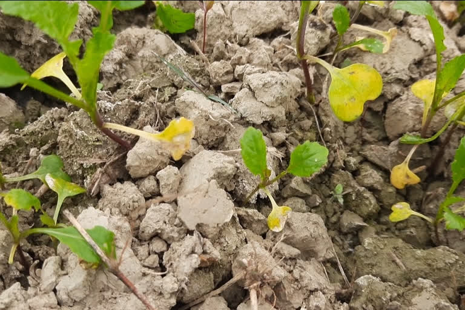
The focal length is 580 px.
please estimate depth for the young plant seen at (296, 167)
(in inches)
10.7
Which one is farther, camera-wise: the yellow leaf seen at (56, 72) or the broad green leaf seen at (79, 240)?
yellow leaf
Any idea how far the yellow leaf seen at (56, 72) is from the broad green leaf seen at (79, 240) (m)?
0.088
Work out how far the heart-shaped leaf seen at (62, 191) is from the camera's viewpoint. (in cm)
26.7
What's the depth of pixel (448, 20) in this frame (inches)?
13.9
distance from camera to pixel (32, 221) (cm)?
27.8
